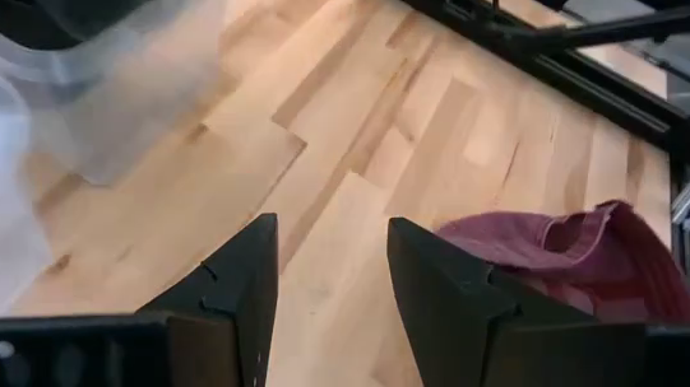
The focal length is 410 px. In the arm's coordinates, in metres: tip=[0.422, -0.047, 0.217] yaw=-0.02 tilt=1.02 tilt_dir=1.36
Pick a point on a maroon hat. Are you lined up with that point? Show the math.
Maroon hat: pixel (593, 276)
Spot straight below the gripper: (220, 375)
Error right in the image: about 0.299 m
Error up in the image: about 0.081 m
Image right, in the arm's axes = (cos(yaw), sin(yaw)) = (cos(-0.02), sin(-0.02)) = (1.000, -0.020)
Image up, in the arm's axes = (-sin(yaw), cos(yaw)) = (0.020, 1.000)
Move = error right * image right + error up * image up = 0.299 * (1.000, -0.020) + 0.081 * (0.020, 1.000) = (0.301, 0.075) m
New position = tip + move = (0.422, -0.047) + (0.301, 0.075) = (0.723, 0.028) m
Length of the move = sqrt(0.301^2 + 0.075^2) = 0.310 m
Lined up (within 0.02 m)? 0.310 >= 0.02, so no
